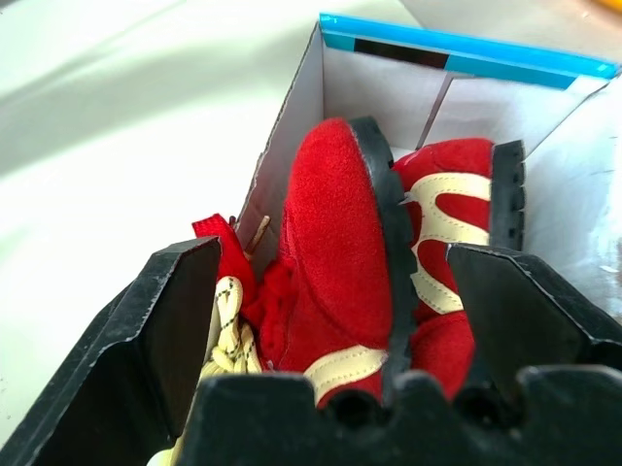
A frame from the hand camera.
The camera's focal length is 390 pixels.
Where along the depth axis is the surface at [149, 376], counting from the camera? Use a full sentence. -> The range from the camera to the surface at [149, 376] is 0.060m.
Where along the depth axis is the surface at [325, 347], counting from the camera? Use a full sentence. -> The range from the camera to the surface at [325, 347] is 0.136m.
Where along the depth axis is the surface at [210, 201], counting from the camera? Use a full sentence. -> The range from the camera to the surface at [210, 201] is 0.225m.
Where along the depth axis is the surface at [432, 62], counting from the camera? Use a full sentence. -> The range from the camera to the surface at [432, 62] is 0.173m.
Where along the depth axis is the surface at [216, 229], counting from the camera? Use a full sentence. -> The range from the camera to the surface at [216, 229] is 0.125m.
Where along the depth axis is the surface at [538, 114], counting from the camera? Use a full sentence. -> The range from the camera to the surface at [538, 114] is 0.180m.
